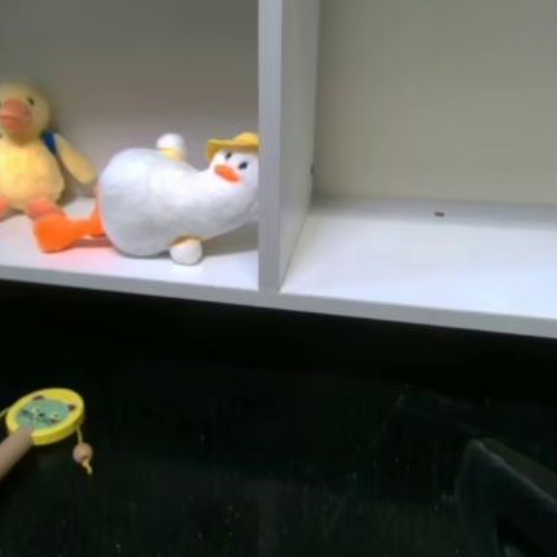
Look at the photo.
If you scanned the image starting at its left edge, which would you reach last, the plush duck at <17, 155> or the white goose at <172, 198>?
the white goose
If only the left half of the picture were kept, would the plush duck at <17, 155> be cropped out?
no
